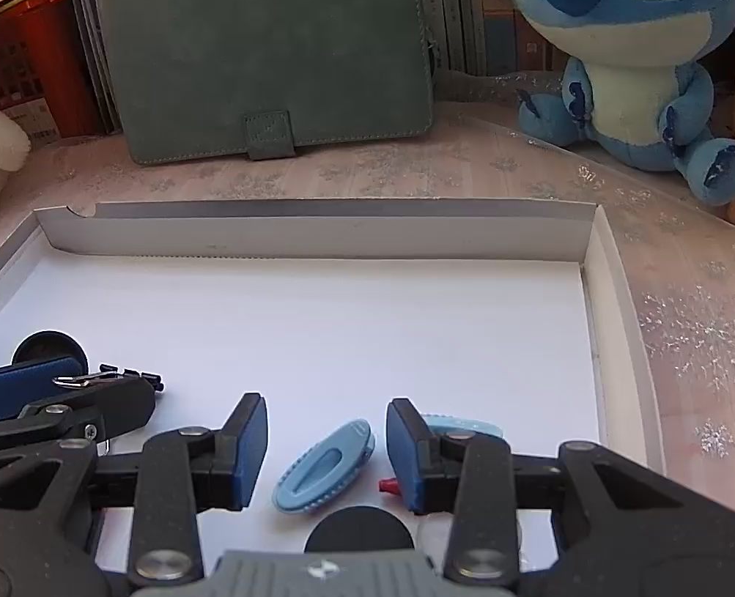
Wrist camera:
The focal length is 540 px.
Work out how far the white tray located at x=618, y=338 is from the camera's viewpoint. In metres, please. -> Roughly 0.179 m.
Which is the far one, the light-blue oval clip located at x=325, y=467 or the spot at pixel x=170, y=31? -> The spot at pixel x=170, y=31.
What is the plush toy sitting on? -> The plush toy is sitting on the pale pink cloth.
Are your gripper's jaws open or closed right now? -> Your gripper's jaws are open.
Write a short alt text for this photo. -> Robot gripper reaching over small items in a white box
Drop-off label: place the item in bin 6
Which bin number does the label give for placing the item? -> Bin 6
